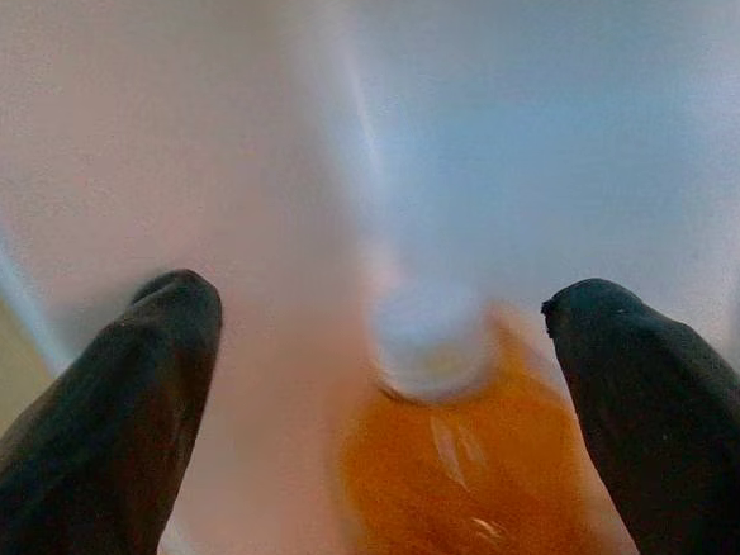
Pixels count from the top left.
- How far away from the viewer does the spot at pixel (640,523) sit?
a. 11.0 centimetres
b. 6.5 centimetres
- b. 6.5 centimetres
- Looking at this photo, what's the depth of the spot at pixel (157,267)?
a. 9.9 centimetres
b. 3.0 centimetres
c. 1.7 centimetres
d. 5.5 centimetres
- a. 9.9 centimetres
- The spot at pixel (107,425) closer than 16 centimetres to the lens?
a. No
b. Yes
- b. Yes
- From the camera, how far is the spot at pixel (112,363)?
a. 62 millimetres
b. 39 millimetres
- a. 62 millimetres
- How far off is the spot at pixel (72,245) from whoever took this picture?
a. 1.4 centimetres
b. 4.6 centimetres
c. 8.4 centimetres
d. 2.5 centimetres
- c. 8.4 centimetres
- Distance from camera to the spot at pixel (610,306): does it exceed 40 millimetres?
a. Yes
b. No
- a. Yes
